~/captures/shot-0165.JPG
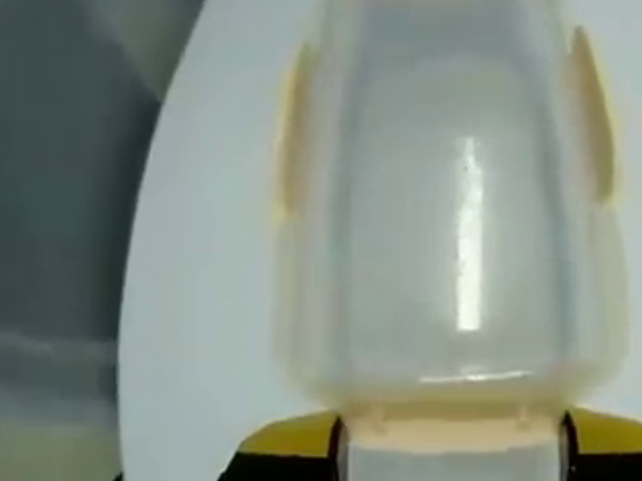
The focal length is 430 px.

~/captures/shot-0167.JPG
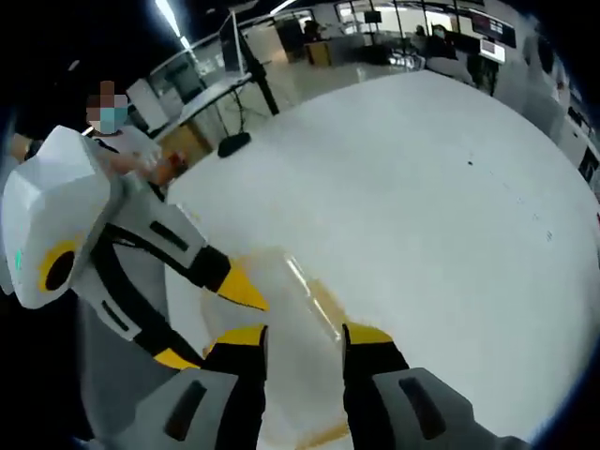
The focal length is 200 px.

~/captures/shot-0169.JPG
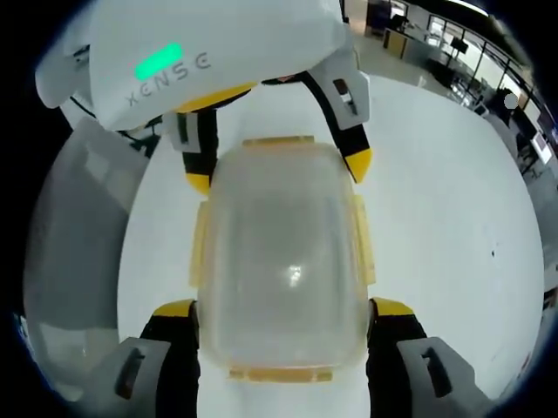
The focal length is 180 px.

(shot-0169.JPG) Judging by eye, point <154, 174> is 0.246 metres from the camera.
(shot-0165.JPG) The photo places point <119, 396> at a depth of 0.239 metres.
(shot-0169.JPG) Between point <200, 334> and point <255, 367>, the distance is 0.036 metres.
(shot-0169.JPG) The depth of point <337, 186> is 0.113 metres.
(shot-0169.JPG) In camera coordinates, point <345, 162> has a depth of 0.117 metres.
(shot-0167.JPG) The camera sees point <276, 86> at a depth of 3.090 metres.
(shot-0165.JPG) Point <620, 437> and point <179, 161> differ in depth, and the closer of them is point <620, 437>.
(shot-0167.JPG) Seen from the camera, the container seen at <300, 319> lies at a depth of 0.211 metres.
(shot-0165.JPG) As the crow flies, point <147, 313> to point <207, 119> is 0.125 metres.
